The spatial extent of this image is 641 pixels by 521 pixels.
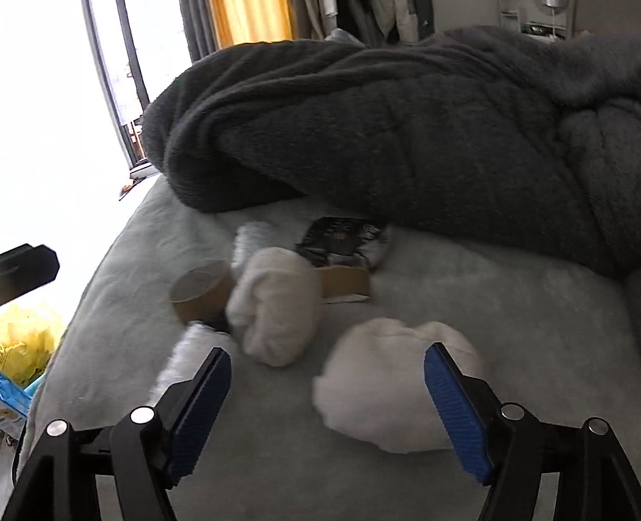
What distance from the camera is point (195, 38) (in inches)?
56.97

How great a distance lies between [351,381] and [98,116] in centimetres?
236.6

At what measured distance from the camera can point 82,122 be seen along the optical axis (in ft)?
4.750

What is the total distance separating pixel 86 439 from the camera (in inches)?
2.44

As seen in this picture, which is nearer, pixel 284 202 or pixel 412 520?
pixel 412 520

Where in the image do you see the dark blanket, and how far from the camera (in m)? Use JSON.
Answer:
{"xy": [433, 134], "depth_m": 0.251}

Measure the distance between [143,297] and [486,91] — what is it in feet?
1.265

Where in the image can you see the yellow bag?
[20,344]

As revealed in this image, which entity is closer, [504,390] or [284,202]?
[504,390]

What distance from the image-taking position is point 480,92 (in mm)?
265

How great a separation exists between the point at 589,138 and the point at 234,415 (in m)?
0.336

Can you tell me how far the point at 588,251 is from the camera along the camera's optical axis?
200 millimetres

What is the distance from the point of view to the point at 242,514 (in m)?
0.111

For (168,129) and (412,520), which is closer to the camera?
(412,520)

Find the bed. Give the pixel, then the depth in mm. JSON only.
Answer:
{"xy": [275, 513], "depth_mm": 112}

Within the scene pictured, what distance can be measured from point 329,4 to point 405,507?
1.851 meters

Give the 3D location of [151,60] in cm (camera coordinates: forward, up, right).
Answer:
(174.3, 141.6, -121.0)

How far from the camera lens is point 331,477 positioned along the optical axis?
0.411 ft

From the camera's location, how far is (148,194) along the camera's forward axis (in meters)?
0.508

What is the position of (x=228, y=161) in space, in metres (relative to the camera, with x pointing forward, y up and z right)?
(0.331, 0.107, -0.100)
